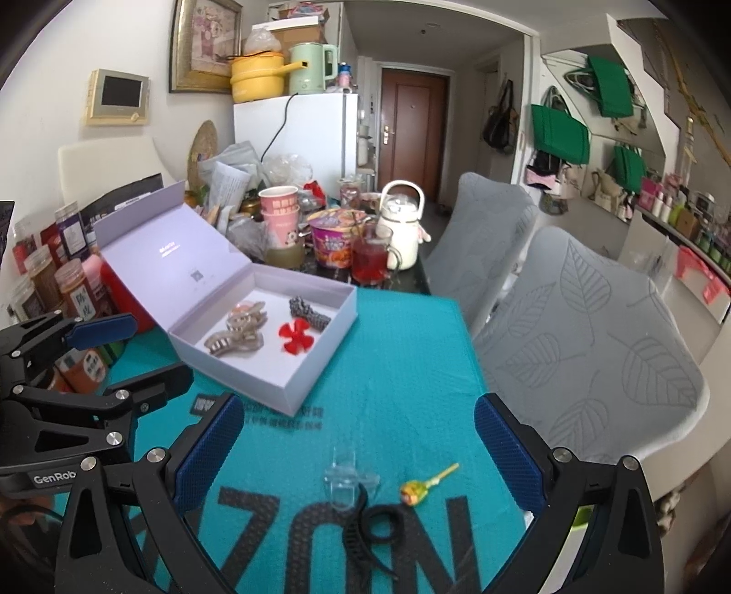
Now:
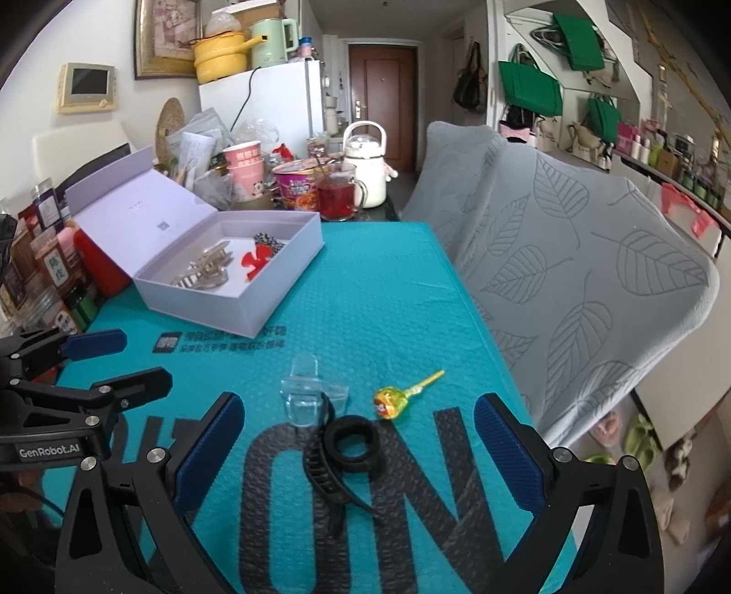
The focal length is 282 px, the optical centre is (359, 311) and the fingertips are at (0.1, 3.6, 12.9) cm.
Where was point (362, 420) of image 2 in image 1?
[390, 508]
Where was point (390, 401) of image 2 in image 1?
[414, 493]
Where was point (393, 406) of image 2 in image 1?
[416, 496]
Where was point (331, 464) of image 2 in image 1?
[363, 536]
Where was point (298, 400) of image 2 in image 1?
[336, 483]
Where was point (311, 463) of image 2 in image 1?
[347, 534]
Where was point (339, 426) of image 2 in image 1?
[372, 512]
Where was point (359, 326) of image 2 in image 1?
[389, 414]
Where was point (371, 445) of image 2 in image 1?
[394, 523]
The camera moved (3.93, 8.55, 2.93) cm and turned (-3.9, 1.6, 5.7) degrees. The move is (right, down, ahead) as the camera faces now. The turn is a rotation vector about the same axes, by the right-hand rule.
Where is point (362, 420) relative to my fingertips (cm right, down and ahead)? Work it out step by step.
In image 1: (390, 508)
Lens distortion: too large to triangulate
Depth: about 20.2 cm
Right of the camera: about 0.2 cm
Down from the camera: about 8.2 cm
From the fingertips = (right, down, depth) - fingertips = (0.2, 8.2, 20.2) - (0.1, 3.6, 12.9) = (0.1, 4.6, 7.3) cm
Between the fingers? no
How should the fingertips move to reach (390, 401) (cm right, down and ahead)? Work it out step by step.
In image 1: (414, 493)
Lens distortion: too large to triangulate
Depth: about 21.7 cm
Right of the camera: about 2.5 cm
Down from the camera: about 7.2 cm
From the fingertips = (right, down, depth) - fingertips = (2.5, 7.2, 21.7) - (0.1, 3.6, 12.9) = (2.4, 3.6, 8.8) cm
Between the fingers? no
